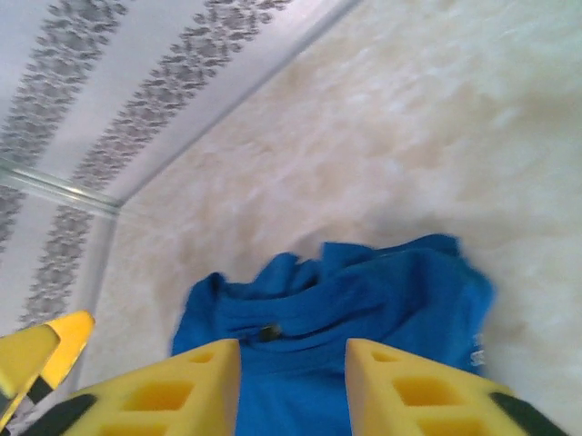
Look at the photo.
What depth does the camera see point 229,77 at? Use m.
0.521 m
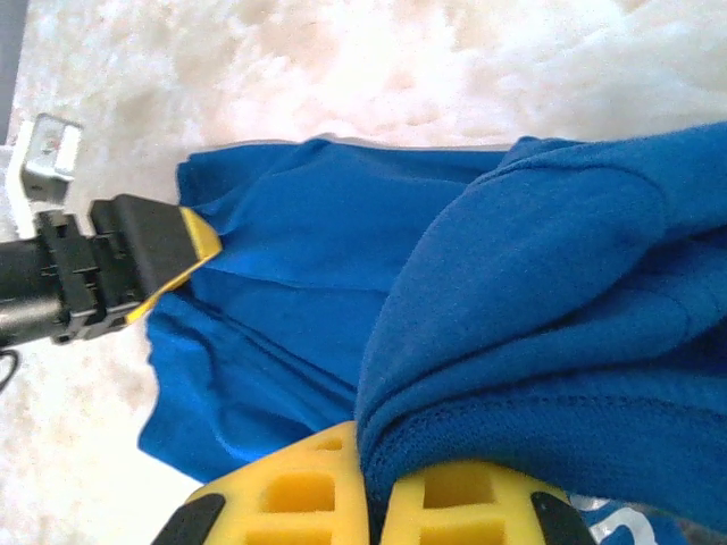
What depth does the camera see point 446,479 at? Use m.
0.071 m
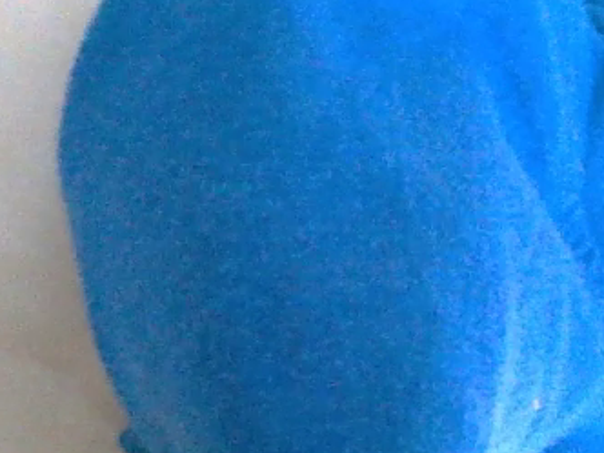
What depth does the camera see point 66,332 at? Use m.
0.101 m
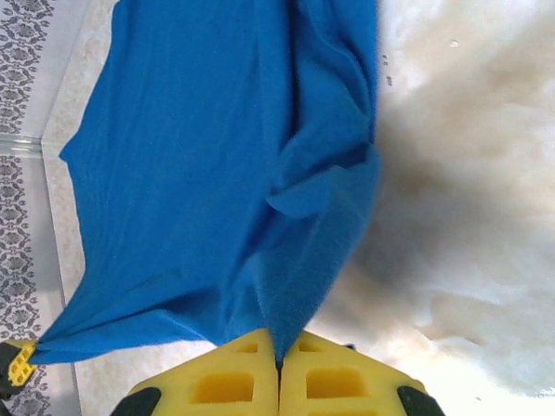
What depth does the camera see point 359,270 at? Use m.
0.243 m
